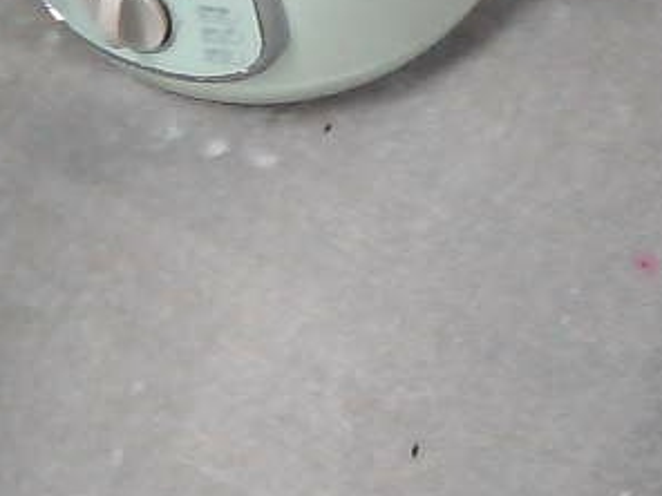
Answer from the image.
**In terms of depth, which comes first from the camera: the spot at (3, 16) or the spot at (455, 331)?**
The spot at (455, 331) is nearer the lens.

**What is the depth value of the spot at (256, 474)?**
That's 16.2 inches.

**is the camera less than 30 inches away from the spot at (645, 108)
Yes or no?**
Yes

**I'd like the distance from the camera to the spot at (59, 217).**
Maybe 18.6 inches.

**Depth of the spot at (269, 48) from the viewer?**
The depth is 16.8 inches.

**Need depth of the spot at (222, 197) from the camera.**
Somewhere near 18.7 inches.

